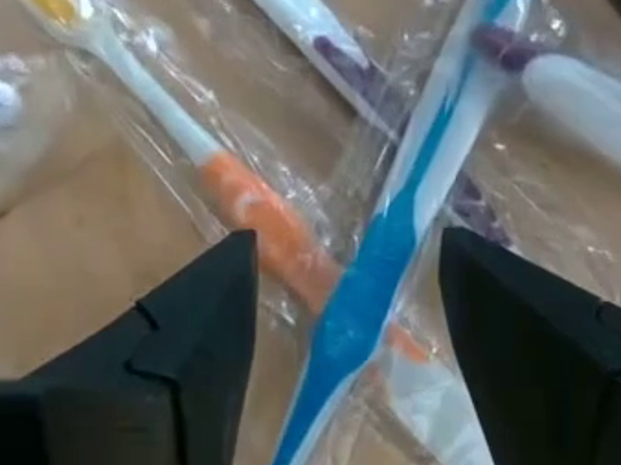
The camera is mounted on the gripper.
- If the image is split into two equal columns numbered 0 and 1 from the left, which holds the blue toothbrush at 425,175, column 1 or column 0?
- column 1
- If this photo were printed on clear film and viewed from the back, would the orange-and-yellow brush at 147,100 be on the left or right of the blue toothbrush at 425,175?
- right
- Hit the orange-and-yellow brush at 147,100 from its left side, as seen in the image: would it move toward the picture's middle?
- yes
